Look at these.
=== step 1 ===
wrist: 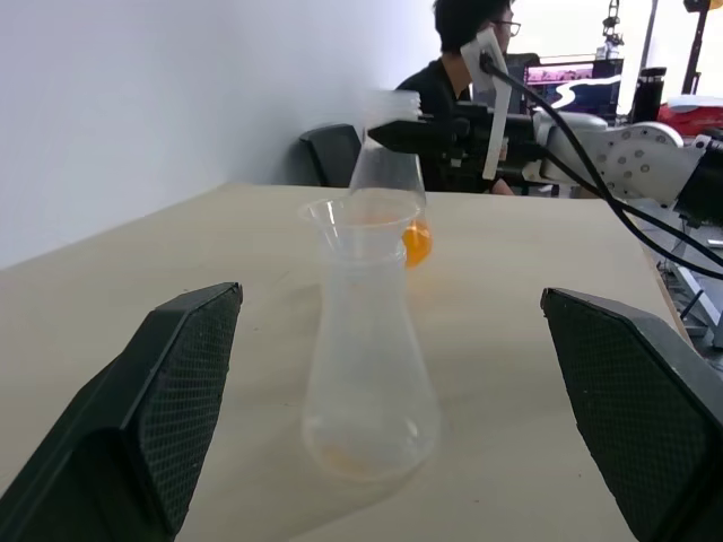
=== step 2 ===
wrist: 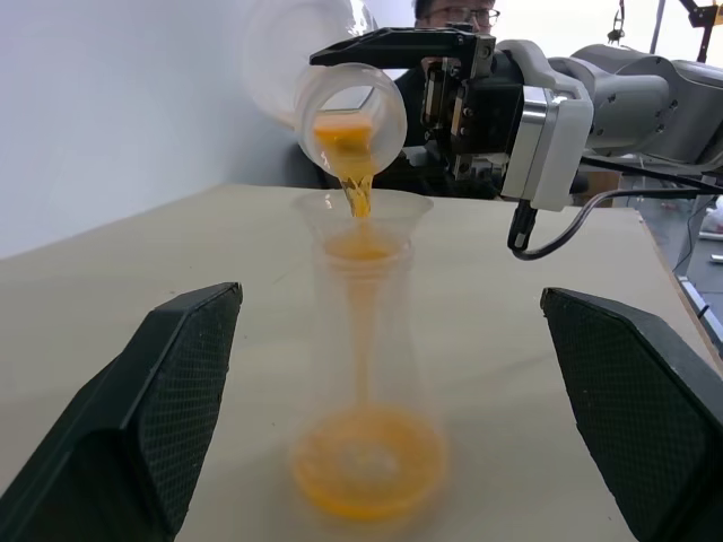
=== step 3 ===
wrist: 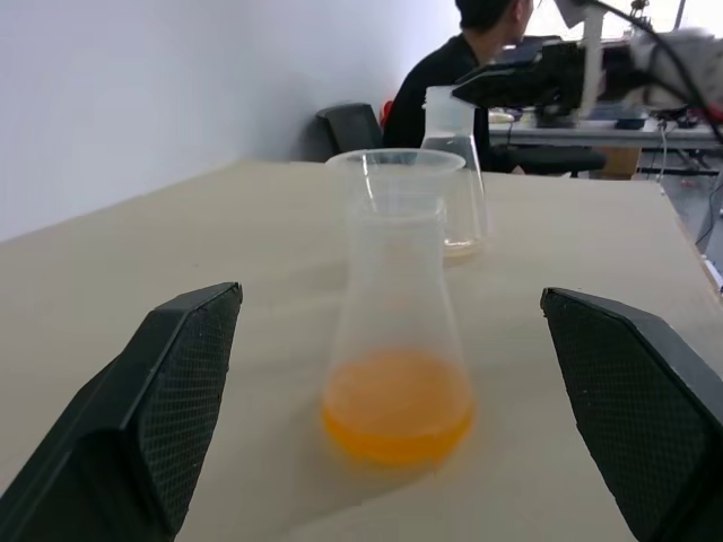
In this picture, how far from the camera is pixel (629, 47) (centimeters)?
About 33.0 cm
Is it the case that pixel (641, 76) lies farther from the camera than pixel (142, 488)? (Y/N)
Y
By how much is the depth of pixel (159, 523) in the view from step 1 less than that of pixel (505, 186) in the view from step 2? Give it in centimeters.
14.0 cm
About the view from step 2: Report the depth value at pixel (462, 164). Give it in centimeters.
About 23.0 cm
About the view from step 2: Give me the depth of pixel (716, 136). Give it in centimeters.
About 25.9 cm
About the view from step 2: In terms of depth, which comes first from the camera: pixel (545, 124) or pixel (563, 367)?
Pixel (563, 367)
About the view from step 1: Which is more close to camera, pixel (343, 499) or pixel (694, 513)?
Pixel (694, 513)
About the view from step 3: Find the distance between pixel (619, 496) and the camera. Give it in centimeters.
About 7.2 cm
